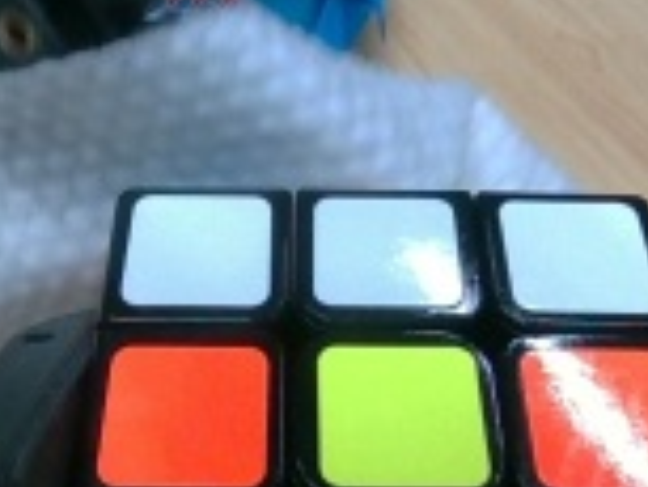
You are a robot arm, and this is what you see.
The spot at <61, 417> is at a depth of 2.6 inches.
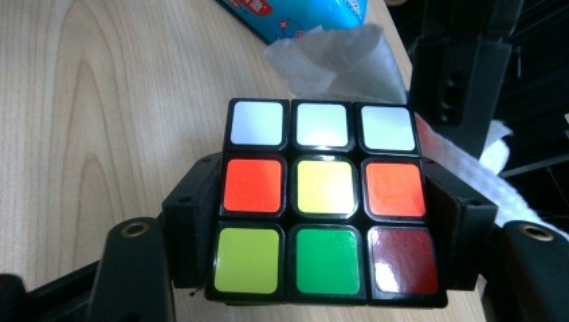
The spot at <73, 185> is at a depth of 4.7 inches.
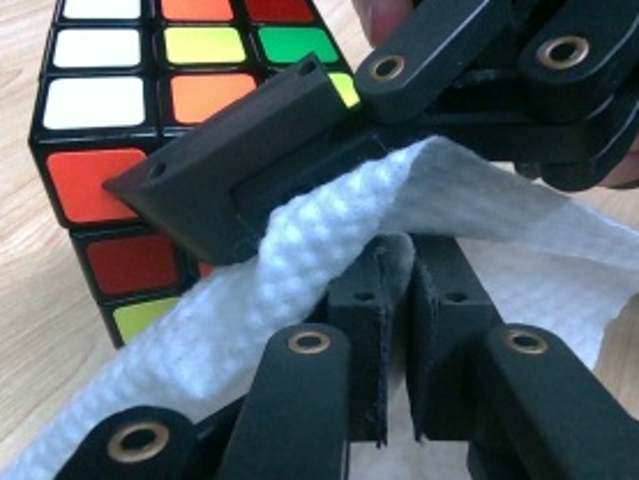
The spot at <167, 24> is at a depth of 3.5 inches.
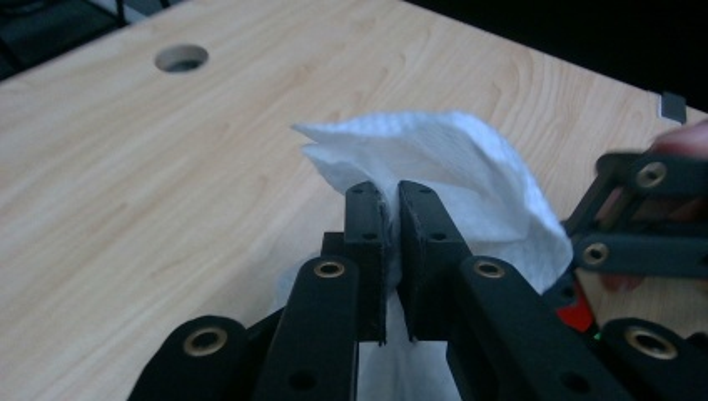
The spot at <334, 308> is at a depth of 2.4 inches.
